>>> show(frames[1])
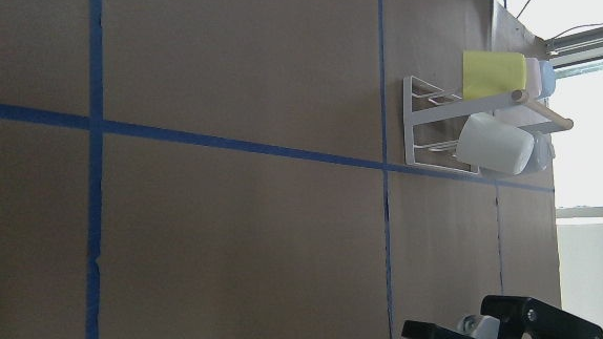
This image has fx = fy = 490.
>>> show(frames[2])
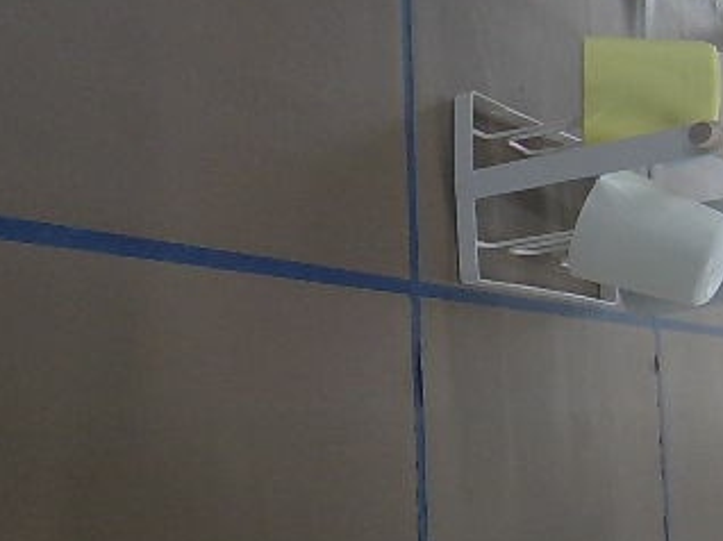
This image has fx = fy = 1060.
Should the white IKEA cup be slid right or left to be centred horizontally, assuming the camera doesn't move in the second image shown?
Left
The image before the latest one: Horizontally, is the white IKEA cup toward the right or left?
Right
